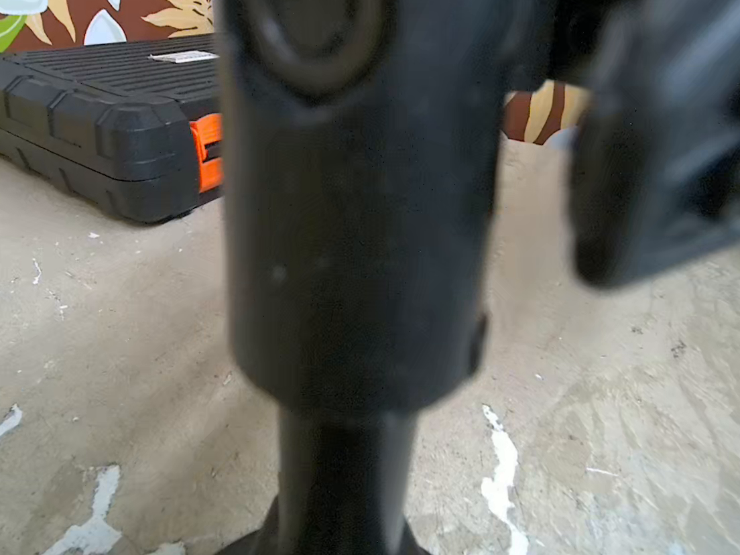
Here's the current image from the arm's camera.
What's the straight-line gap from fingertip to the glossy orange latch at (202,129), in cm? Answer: 28.9 centimeters
